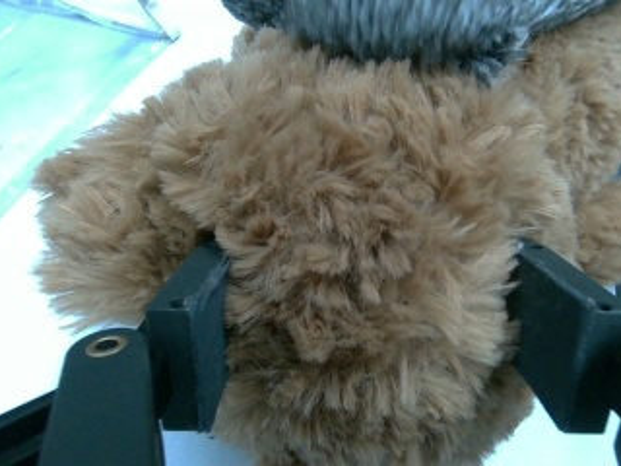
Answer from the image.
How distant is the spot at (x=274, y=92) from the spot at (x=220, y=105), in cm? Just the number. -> 1.1
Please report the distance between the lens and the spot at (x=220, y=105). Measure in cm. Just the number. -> 8.3
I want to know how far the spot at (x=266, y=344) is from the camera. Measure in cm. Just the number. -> 7.9
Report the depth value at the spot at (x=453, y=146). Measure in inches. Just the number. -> 3.0
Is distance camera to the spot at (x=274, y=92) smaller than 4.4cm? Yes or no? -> No.
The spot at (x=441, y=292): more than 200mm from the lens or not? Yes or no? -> No.
